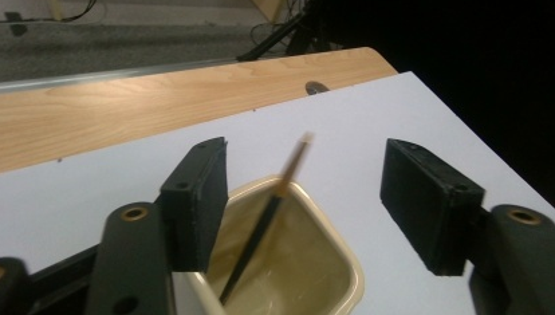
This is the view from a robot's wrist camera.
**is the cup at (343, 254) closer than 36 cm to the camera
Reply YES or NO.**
YES

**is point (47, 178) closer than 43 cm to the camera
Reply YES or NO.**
YES

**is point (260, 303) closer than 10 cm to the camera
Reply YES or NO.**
NO

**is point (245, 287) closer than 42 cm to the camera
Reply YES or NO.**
YES

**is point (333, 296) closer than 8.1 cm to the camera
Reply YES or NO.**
NO

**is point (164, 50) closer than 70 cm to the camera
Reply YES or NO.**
NO

